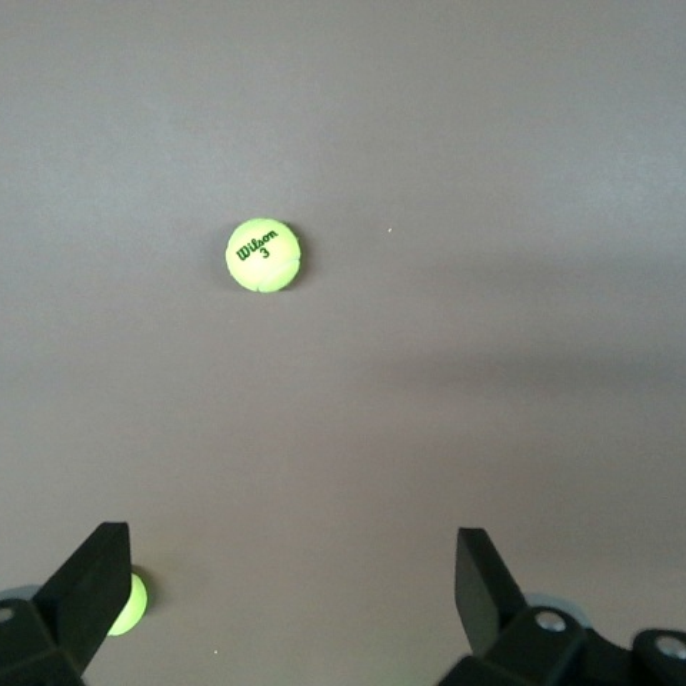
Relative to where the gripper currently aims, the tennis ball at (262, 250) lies 50 millimeters to the left and 120 millimeters up.
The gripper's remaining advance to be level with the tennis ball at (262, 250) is 343 millimeters.
